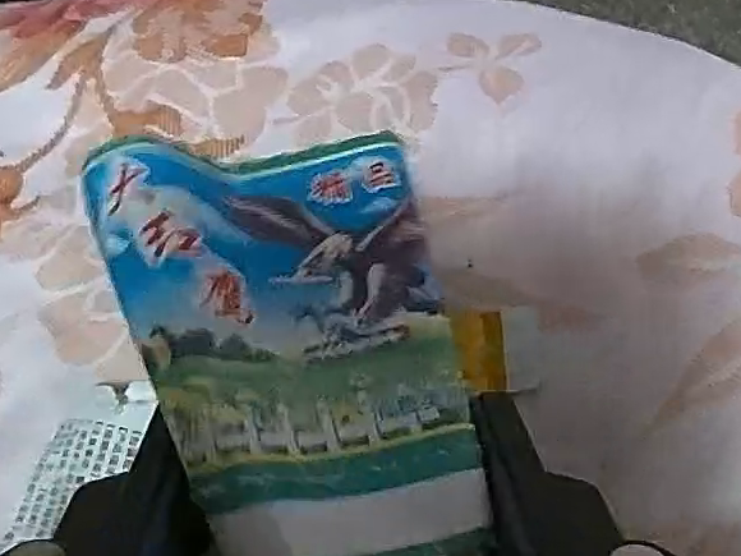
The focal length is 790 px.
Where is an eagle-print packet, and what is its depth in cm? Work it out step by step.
Location: (279, 294)
Endpoints: (155, 385), (442, 309)
Span in the image = sqrt((442 - 155)^2 + (385 - 309)^2) = 297 px
Actual span ≈ 4.0 cm
Depth = focal length * actual span / span in the image = 790 * 4.0 / 297 = 10.6 cm
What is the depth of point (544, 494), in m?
0.09
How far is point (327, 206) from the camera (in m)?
0.11
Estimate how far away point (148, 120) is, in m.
0.19
